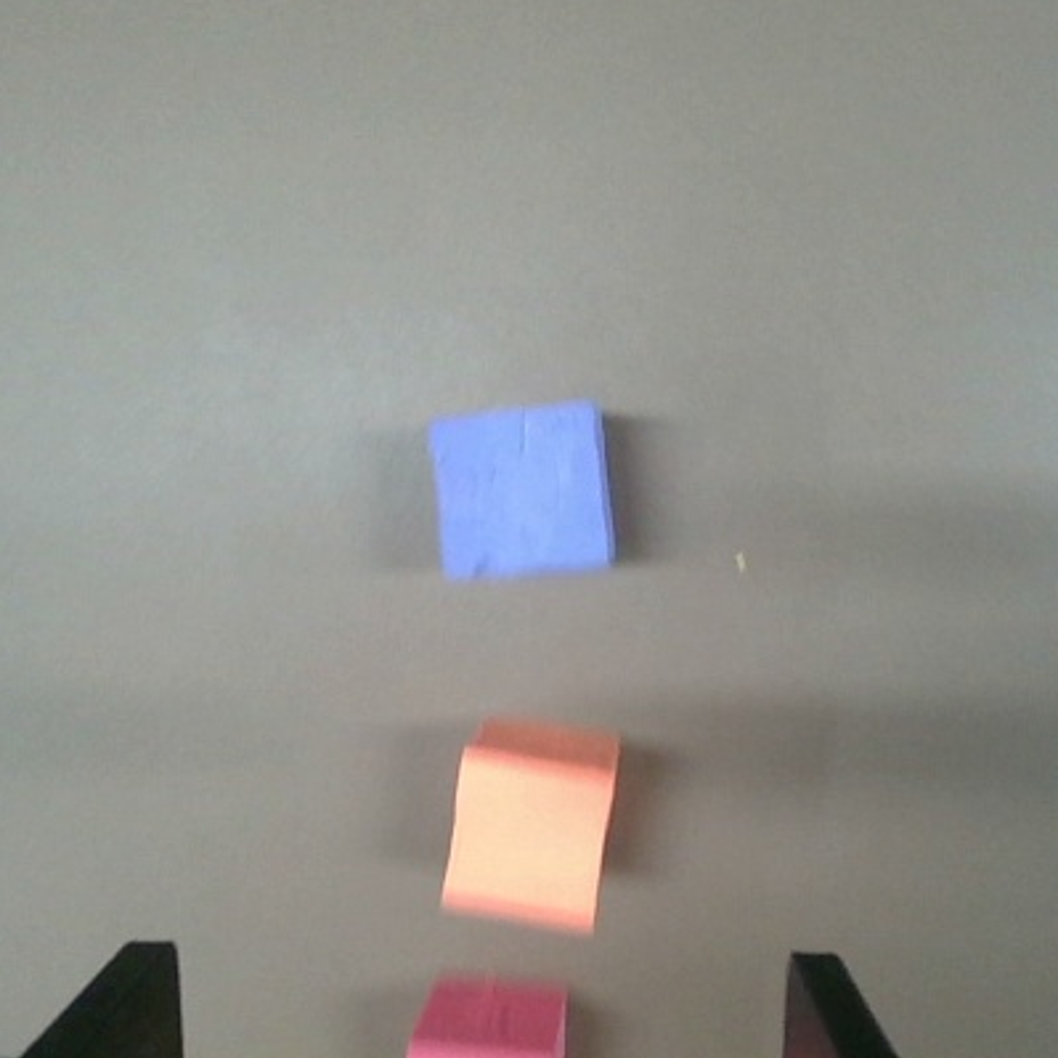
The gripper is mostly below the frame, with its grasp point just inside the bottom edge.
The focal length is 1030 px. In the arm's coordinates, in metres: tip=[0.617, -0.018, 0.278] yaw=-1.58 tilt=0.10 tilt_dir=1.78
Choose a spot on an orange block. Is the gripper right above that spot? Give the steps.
Orange block: pixel (536, 783)
Going straight down, the gripper lands at: (592, 695)
Offset right in the picture ≈ -0.018 m
Offset up in the picture ≈ -0.022 m
Picture right, in the arm's axes = (cos(yaw), sin(yaw)) = (cos(-1.58), sin(-1.58)) = (-0.009, -1.000)
Picture up, in the arm's axes = (-sin(yaw), cos(yaw)) = (1.000, -0.009)
Move = offset right × picture right + offset up × picture up = -0.018 × (-0.009, -1.000) + (-0.022) × (1.000, -0.009) = (-0.022, 0.018) m
Goal = tip + move = (0.617, -0.018) + (-0.022, 0.018) = (0.595, 0.000) m
Length of the move = √((-0.022)² + 0.018²) = 0.028 m
Lined up (within 0.02 m)? 0.028 ≥ 0.02, so no
